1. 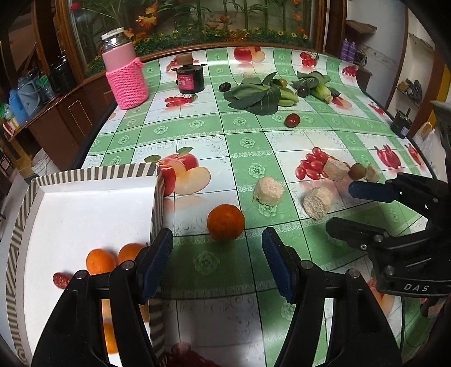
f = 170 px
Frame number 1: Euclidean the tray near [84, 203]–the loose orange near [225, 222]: 7.0 inches
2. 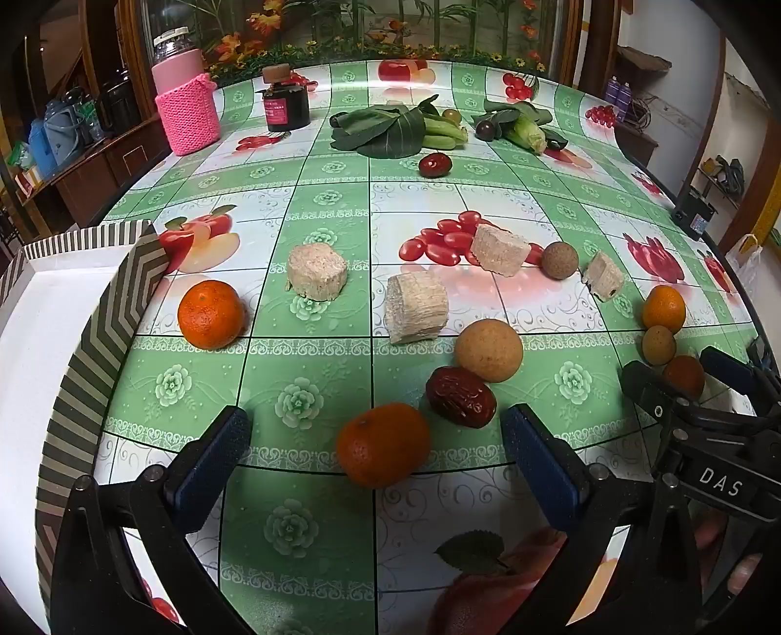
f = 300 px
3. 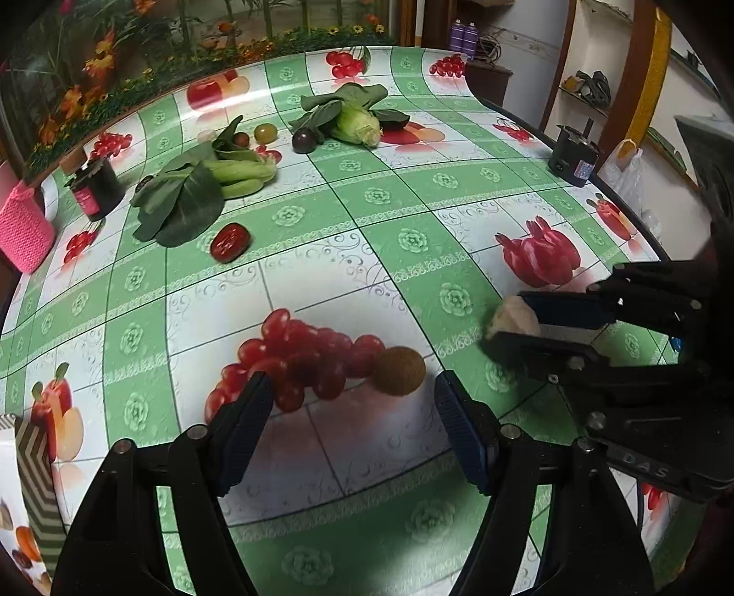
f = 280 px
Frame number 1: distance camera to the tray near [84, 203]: 6.8 inches
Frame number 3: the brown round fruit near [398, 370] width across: 0.9 inches
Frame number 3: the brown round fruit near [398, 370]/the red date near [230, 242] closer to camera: The brown round fruit
